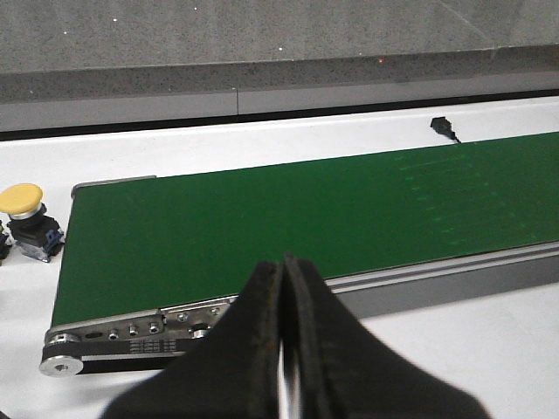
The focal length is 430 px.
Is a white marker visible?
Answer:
nope
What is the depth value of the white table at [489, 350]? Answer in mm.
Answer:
approx. 380 mm
